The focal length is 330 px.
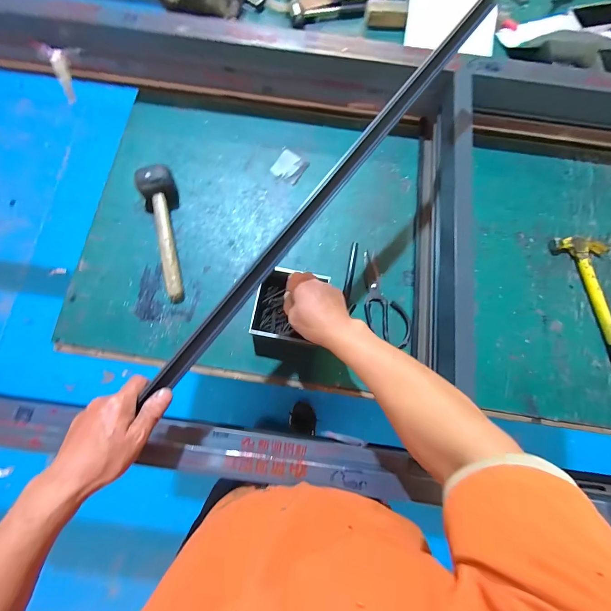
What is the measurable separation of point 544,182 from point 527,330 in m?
0.338

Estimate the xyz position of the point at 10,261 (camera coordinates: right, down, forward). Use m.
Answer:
(-1.251, -0.187, 1.355)

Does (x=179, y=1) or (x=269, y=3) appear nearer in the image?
(x=179, y=1)

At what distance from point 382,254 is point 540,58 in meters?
0.604

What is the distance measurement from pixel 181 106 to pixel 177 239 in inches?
12.95

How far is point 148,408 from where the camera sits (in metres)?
0.368

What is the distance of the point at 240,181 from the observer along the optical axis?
0.681m

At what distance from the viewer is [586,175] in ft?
2.372

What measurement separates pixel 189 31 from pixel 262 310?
0.580 metres

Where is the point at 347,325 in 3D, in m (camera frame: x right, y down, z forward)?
(0.056, 0.027, 0.443)

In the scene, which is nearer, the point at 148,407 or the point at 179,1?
the point at 148,407

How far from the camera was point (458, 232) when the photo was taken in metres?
0.534

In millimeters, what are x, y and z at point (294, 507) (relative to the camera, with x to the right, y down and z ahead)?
(-10, 185, 301)

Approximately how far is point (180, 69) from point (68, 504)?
79.8 centimetres

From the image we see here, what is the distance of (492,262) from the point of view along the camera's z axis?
2.144ft

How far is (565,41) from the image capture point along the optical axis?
0.720m

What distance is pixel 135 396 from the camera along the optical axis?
1.211ft

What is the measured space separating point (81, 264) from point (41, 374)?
2.606ft

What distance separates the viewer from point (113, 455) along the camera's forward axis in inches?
12.92

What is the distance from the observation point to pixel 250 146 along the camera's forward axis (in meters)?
0.708

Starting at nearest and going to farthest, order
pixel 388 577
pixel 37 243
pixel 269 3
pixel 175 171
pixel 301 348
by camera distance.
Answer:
1. pixel 388 577
2. pixel 301 348
3. pixel 175 171
4. pixel 269 3
5. pixel 37 243

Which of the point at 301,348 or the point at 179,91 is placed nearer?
the point at 301,348

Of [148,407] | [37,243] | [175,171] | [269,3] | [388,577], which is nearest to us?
[388,577]
